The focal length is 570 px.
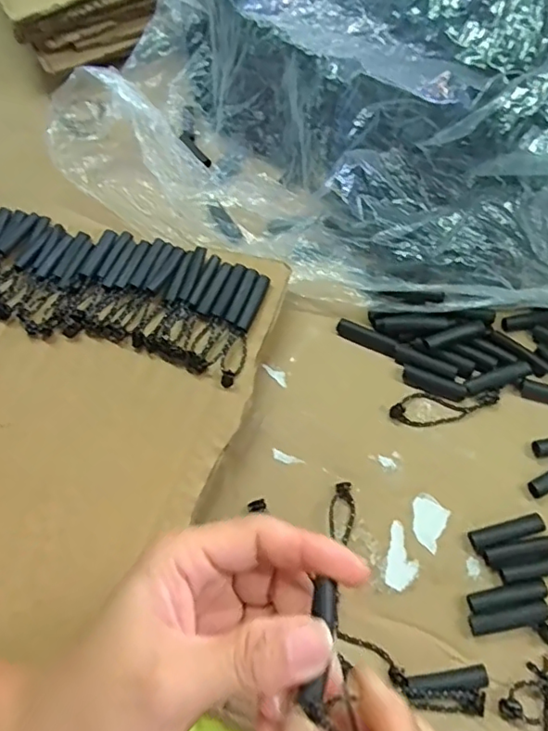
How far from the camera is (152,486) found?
0.31 metres

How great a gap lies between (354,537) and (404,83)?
265mm

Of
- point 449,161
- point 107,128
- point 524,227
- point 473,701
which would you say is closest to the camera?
point 473,701

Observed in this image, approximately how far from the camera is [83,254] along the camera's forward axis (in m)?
0.38

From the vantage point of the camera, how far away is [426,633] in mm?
298

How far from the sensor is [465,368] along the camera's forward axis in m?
0.34

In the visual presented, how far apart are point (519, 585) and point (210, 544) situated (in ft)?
0.55

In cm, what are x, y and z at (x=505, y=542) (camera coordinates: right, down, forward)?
(11.6, 8.6, 30.1)

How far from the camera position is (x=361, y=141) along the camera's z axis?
0.35m

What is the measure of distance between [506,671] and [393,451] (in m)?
0.11

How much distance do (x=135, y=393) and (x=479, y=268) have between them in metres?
0.22

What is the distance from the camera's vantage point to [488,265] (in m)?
0.33

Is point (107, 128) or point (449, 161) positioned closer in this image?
point (449, 161)

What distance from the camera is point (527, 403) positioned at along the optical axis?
13.05 inches

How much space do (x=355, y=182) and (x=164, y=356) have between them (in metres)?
0.16

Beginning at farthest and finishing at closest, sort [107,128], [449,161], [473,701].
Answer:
1. [107,128]
2. [449,161]
3. [473,701]

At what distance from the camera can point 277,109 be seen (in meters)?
0.36

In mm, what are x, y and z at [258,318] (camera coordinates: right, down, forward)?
(-9, -30, 340)

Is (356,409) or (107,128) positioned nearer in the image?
(356,409)

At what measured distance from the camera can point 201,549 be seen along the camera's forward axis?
219 millimetres

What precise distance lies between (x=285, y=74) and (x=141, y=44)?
5.90 inches

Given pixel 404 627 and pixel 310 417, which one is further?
pixel 310 417

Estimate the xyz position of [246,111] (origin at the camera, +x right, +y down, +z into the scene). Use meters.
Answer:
(-0.020, -0.180, 0.380)
